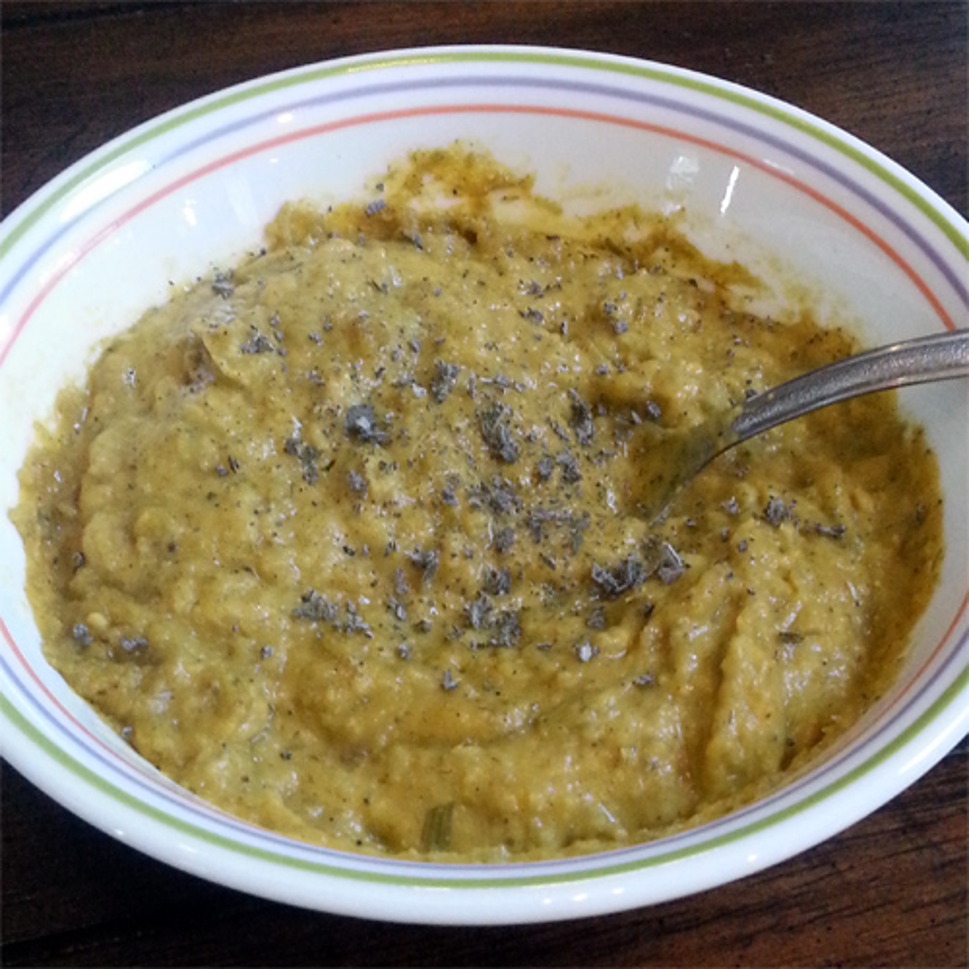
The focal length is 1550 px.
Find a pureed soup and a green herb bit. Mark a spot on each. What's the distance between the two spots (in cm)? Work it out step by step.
Pureed soup: at (471, 528), depth ≈ 23.7 cm
Green herb bit: at (499, 433), depth ≈ 24.3 cm
Gap across the image ≈ 1.5 cm
Depth gap = 24.3 - 23.7 = 0.6 cm
Straight-line distance = √(gap across the image² + depth gap²) = √(1.5² + 0.6²) = 1.6 cm
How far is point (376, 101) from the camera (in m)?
0.26
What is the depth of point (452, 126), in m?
0.26
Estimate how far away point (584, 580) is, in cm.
23.7
